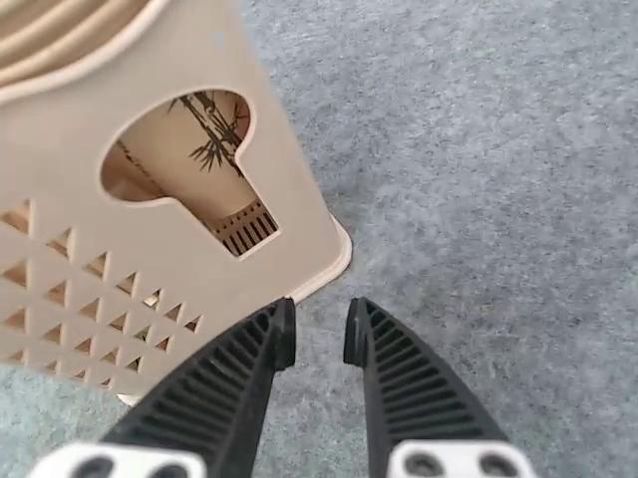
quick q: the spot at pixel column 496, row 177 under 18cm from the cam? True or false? false
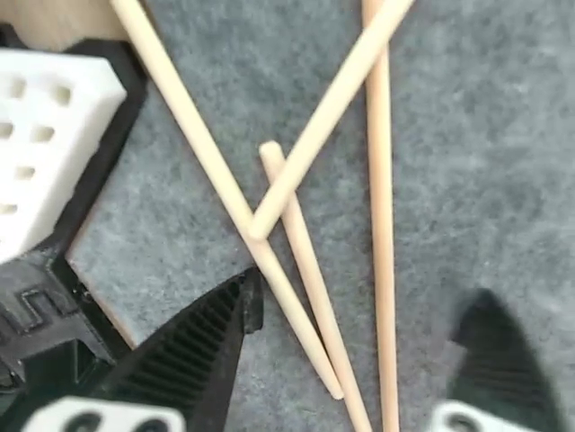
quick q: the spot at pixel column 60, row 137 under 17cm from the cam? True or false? true
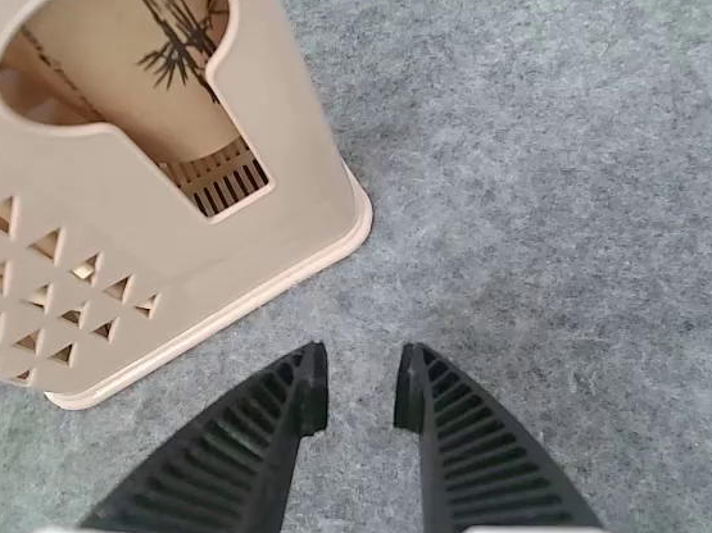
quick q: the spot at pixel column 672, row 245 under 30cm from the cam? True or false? true
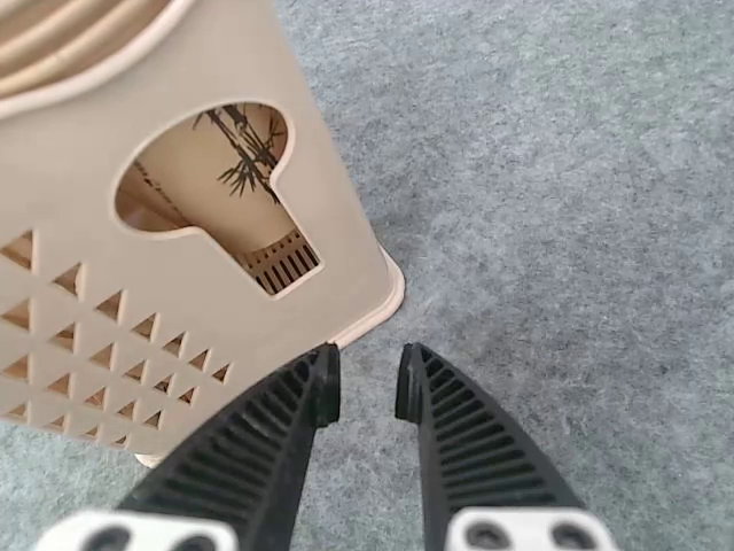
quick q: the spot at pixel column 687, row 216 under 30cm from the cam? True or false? true
